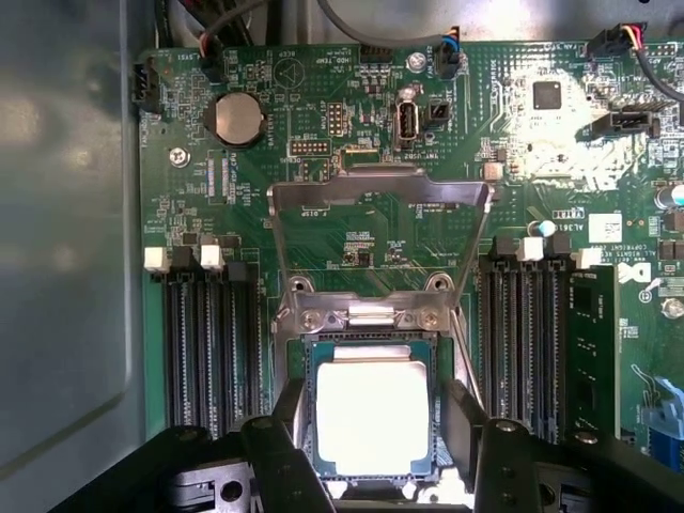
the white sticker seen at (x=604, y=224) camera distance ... 16.6 cm
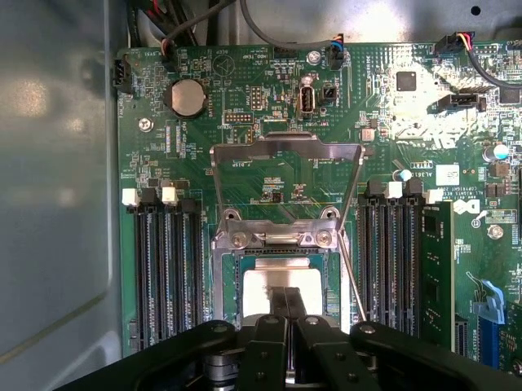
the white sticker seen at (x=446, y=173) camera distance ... 17.9 cm
